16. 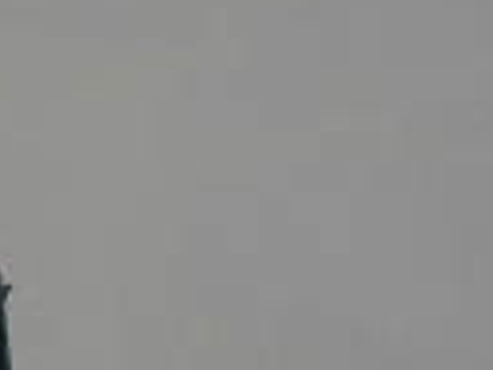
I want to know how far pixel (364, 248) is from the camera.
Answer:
202 mm
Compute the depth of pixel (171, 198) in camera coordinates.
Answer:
225 mm
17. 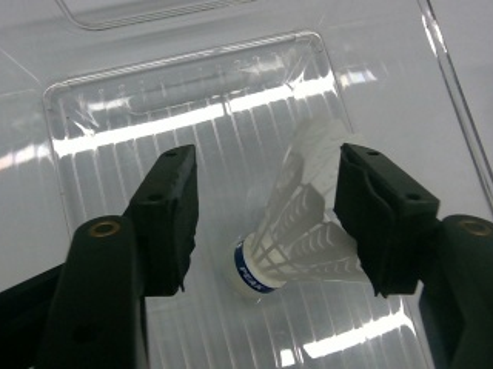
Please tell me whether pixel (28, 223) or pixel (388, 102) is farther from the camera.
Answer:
Pixel (388, 102)
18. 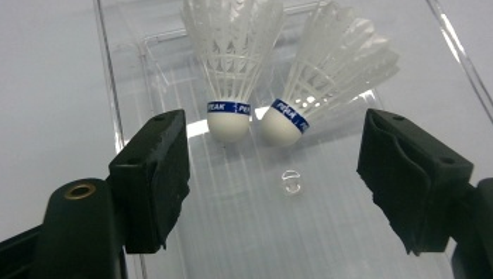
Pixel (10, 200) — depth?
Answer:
186 mm
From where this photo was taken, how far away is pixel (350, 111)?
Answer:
207 mm
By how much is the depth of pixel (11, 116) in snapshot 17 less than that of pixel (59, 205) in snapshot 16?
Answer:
60 mm
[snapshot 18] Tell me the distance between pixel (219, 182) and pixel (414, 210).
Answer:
126 mm
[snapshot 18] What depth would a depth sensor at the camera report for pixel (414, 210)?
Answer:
79 mm
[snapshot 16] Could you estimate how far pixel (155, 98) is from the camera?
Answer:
267 mm
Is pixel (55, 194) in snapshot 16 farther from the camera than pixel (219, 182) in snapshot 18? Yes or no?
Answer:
Yes
